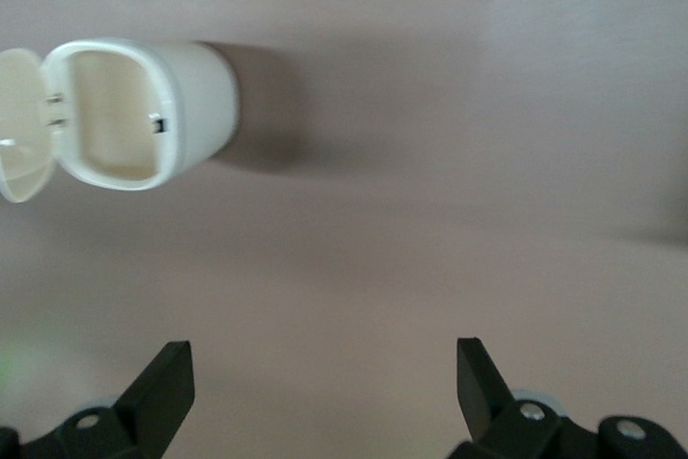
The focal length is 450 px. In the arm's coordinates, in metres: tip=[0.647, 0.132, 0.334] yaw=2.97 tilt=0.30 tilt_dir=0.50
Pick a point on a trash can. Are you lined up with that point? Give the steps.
Trash can: at (196, 106)
Where the gripper would land: (423, 135)
Error right in the image ≈ -0.195 m
Error up in the image ≈ 0.043 m
Image right, in the arm's axes = (cos(yaw), sin(yaw)) = (cos(2.97), sin(2.97)) = (-0.985, 0.171)
Image up, in the arm's axes = (-sin(yaw), cos(yaw)) = (-0.171, -0.985)
Move = error right * image right + error up * image up = -0.195 * (-0.985, 0.171) + 0.043 * (-0.171, -0.985) = (0.185, -0.076) m
Target = tip + move = (0.647, 0.132) + (0.185, -0.076) = (0.832, 0.056) m
Distance to move = sqrt(0.185^2 + (-0.076)^2) = 0.200 m
Lined up (within 0.02 m)? 0.200 >= 0.02, so no
